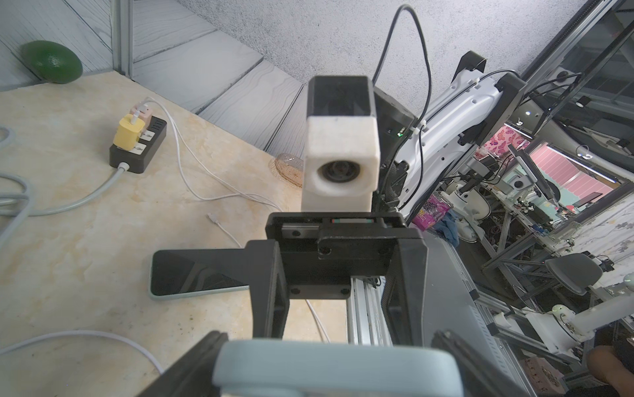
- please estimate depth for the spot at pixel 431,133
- 32.3 cm
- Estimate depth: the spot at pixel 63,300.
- 24.6 cm
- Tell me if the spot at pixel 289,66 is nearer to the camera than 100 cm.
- Yes
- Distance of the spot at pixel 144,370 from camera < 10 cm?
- No
